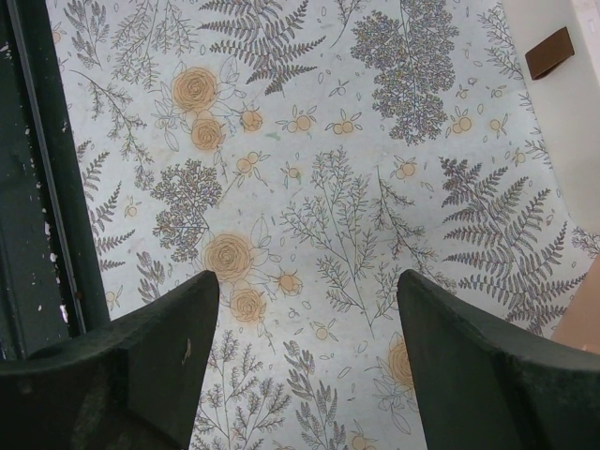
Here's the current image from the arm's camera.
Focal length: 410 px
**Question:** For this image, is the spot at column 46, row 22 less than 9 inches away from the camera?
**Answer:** no

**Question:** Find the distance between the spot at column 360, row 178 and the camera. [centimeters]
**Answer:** approx. 33.2 centimeters

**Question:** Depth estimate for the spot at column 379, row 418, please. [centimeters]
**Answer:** approx. 31.3 centimeters

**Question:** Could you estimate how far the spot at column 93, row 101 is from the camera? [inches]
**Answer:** approx. 14.0 inches

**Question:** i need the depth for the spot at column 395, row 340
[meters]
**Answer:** approx. 0.318 meters

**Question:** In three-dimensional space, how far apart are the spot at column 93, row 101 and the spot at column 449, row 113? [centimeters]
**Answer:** approx. 30.5 centimeters

